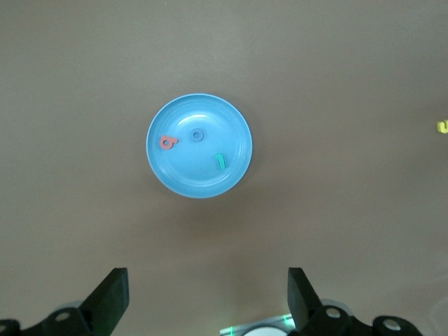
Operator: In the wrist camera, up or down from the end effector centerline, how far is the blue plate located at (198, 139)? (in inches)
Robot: up: 3.6
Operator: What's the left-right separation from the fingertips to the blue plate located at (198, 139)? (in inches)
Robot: left: 1.7
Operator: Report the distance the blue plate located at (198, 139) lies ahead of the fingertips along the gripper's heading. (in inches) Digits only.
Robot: 14.4
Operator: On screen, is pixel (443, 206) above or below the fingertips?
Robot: above
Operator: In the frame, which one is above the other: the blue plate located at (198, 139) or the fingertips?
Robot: the blue plate located at (198, 139)
